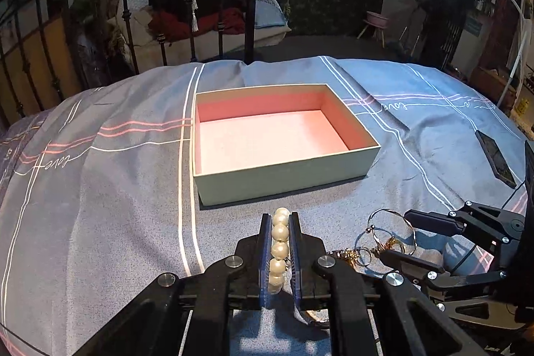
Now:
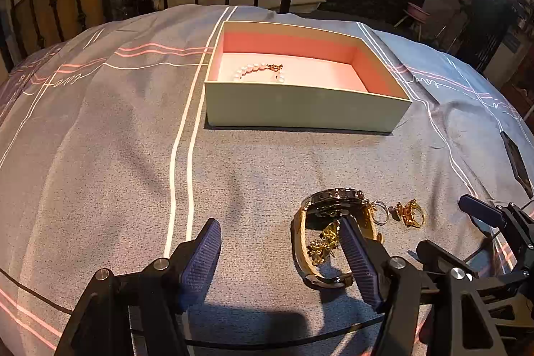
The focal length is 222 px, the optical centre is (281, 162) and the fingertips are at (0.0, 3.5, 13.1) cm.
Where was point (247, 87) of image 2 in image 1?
[231, 174]
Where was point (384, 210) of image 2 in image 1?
[367, 252]
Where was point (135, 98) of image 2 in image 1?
[129, 185]
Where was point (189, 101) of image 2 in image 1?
[180, 183]
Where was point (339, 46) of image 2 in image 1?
[307, 95]
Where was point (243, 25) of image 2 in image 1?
[214, 95]
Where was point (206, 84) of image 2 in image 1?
[194, 176]
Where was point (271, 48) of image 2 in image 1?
[244, 111]
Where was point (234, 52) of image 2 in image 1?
[210, 121]
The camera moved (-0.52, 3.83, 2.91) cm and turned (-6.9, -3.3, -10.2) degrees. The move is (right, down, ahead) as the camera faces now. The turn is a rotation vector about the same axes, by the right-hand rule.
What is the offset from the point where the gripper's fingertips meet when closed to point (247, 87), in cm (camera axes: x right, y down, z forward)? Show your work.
In image 1: (231, 174)
Lens distortion: small
With the camera's turn undone = (231, 174) rotated by (6.9, 3.3, 10.2) degrees = (245, 140)
Shift in y = 140 − 87 = 53 px
Pixels from centre = 140 − 162 = -22 px
Depth = (focal length × move down − pixels from centre × move ahead) / shift = (222 × 3.83 − (-22) × 2.91) / 53 = (850.26 − (-64.02)) / 53 = 914.28 / 53 = 17.3 cm
Right of the camera ≈ -2.8 cm
Down from the camera ≈ -6.1 cm
Offset = (right, down, depth) − fingertips = (-2.8, -6.1, 17.3) − (0.0, 3.5, 13.1) = (-2.8, -9.6, 4.2) cm
Is that point where the fingertips would close? no
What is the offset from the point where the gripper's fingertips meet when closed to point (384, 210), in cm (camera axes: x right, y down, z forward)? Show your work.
In image 1: (367, 252)
Lens distortion: too large to triangulate
Depth by eye ≈ 16.2 cm
Right of the camera ≈ 8.3 cm
Down from the camera ≈ 3.9 cm
Offset = (right, down, depth) − fingertips = (8.3, 3.9, 16.2) − (0.0, 3.5, 13.1) = (8.3, 0.4, 3.1) cm
Is that point where the fingertips would close? no
